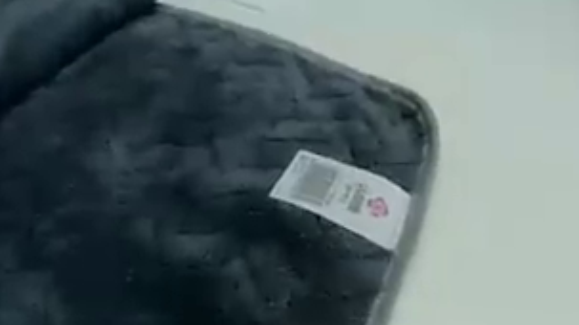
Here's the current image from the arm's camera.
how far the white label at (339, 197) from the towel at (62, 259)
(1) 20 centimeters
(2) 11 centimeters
2
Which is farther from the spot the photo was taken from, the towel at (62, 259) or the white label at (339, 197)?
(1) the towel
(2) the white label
2
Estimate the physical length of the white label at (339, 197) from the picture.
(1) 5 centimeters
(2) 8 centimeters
1
